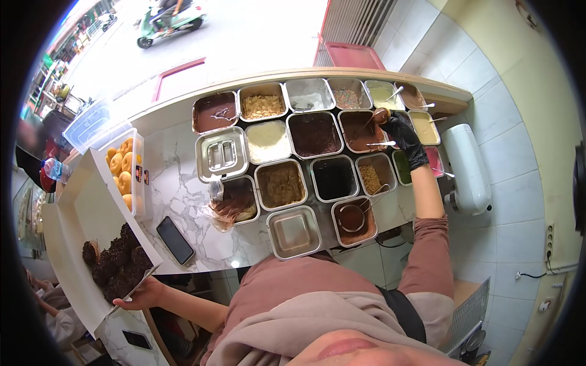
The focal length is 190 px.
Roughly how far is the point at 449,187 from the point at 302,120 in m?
0.904

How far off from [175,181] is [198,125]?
0.640 feet

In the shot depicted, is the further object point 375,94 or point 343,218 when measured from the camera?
point 375,94

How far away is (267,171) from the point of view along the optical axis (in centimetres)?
50.7

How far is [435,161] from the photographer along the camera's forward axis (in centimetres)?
56.2

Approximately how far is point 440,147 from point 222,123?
1.026 m

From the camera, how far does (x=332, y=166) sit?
1.714 feet

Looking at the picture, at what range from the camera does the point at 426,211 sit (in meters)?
0.359

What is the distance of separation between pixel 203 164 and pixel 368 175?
1.567ft

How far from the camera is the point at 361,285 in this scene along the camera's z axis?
238mm

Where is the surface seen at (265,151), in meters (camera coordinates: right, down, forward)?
(-0.091, -0.099, 0.488)

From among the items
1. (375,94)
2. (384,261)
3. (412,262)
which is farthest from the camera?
(384,261)

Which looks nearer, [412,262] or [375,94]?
[412,262]

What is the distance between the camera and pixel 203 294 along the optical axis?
93.7 cm

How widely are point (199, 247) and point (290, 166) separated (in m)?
0.361

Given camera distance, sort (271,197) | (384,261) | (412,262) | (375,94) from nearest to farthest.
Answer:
(412,262)
(271,197)
(375,94)
(384,261)

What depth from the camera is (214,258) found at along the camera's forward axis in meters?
0.477

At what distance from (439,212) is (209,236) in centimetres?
60.0

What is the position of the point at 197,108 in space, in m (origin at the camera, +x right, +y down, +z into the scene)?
(-0.305, -0.238, 0.463)

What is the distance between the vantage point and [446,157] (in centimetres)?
74.7

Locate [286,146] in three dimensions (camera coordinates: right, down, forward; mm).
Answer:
(-37, -111, 495)

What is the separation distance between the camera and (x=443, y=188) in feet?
2.746
